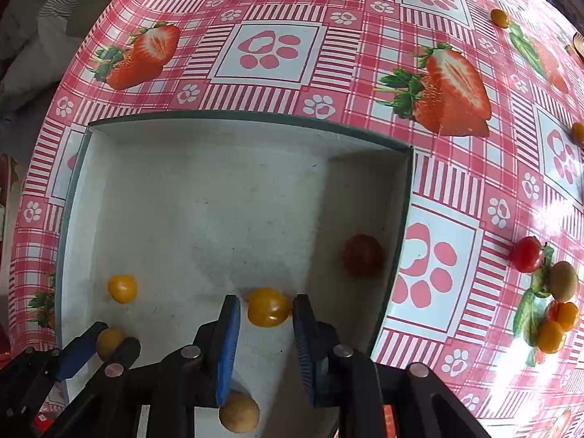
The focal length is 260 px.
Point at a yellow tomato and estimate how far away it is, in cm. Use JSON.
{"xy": [268, 306], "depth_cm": 11.6}
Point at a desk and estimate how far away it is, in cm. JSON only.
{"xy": [271, 50], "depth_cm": 14.8}
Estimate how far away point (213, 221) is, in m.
0.15
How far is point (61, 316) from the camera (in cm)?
15.1
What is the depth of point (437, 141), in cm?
11.7
